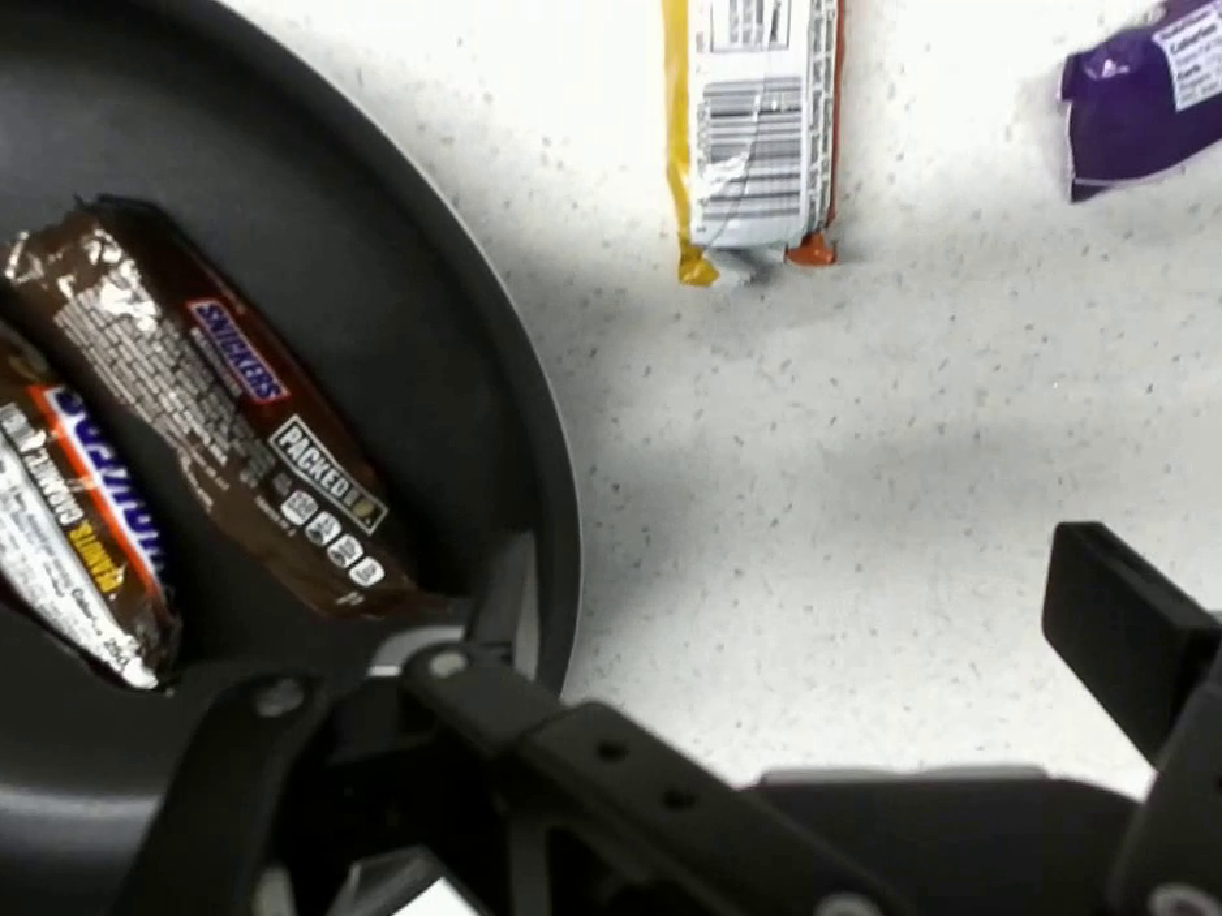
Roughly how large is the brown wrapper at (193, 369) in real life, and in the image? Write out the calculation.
True size ≈ 12.8 cm
Opposite edges: (60, 221), (407, 607)
Apparent size = √((407 - 60)² + (607 - 221)²) = 519 px
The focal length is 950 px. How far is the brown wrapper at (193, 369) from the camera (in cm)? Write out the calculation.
Distance = focal length × true size / apparent size = 950 × 12.8 / 519 = 23.4 cm
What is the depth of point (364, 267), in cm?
25.1
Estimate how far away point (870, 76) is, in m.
0.247
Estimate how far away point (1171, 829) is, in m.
0.077
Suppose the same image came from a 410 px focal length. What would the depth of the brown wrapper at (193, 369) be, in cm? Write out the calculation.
Distance = focal length × true size / apparent size = 410 × 12.8 / 519 = 10.1 cm
